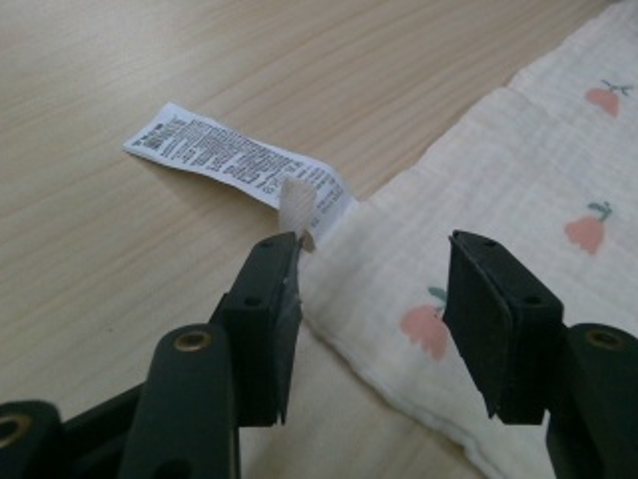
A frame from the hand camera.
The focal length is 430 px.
What's the range from the camera to the label @ (234, 162)? Answer in inches. No need to be exact. Answer: It's 7 inches away.
What's the depth to the spot at (182, 64)? Answer in inches. No need to be exact. Answer: Roughly 8 inches.
Tell me the distance from the viewpoint to the spot at (194, 260). Answer in inches. No need to be exact. Answer: Close to 6 inches.
Would you say the spot at (427, 382) or the spot at (583, 348) is farther from the camera? Answer: The spot at (427, 382), it's more distant.
closer to camera: the spot at (375, 292) or the spot at (521, 346)? Answer: The spot at (521, 346), it seems.
Could you estimate how far the spot at (152, 394) is from the camera? Answer in inches. No need to be exact. Answer: That's 2 inches.
I want to know how far the spot at (427, 382) is from the label @ (234, 162). Answer in inches. No need to be exact. Answer: 4 inches
